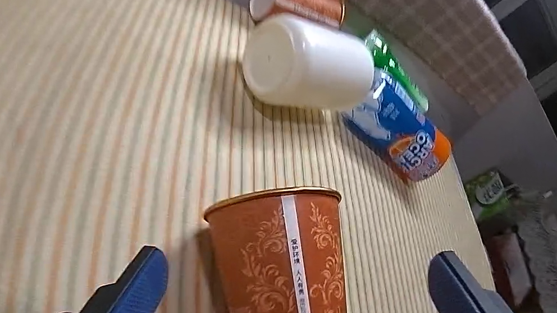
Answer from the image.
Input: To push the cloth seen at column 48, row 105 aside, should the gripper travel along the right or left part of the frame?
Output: Left.
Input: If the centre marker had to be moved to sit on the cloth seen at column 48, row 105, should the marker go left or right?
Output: Left.
